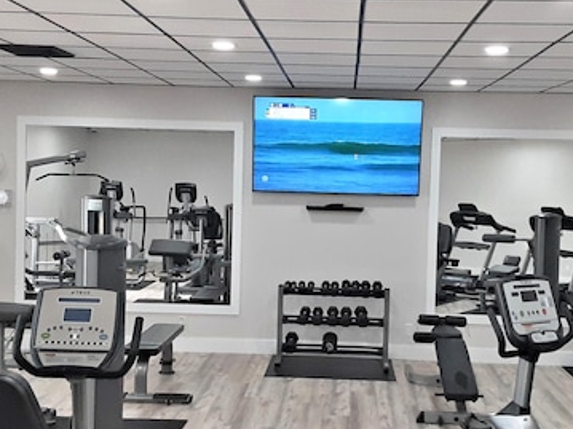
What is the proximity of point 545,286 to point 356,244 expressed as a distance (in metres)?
2.71

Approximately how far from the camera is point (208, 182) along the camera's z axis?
872cm

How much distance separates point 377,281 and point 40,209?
341cm

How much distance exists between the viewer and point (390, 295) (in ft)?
20.6

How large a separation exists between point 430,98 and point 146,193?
4027mm

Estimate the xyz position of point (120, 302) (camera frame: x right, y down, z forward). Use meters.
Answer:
(-0.63, 0.34, 2.91)

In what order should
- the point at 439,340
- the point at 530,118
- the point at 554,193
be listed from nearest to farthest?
1. the point at 439,340
2. the point at 530,118
3. the point at 554,193

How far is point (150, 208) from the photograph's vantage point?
895 centimetres

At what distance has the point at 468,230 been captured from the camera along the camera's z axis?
7.47 meters

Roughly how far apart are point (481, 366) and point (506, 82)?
7.68ft

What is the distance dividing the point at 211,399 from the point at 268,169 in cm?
206

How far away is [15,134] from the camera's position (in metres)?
6.45

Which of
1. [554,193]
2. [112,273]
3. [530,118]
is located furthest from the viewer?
[554,193]

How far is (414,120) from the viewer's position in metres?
6.17

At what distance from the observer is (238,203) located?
640cm

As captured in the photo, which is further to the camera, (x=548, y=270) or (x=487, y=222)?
(x=487, y=222)

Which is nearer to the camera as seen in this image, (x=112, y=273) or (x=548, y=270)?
(x=112, y=273)

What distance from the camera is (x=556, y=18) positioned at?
3.33m

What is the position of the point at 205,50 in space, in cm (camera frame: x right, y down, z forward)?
(-48, -97, 451)

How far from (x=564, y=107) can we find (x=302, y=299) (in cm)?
269

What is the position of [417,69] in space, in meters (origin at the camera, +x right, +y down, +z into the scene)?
(0.87, -0.97, 5.02)

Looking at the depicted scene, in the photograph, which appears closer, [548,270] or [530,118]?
[548,270]

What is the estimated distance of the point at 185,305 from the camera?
21.4ft
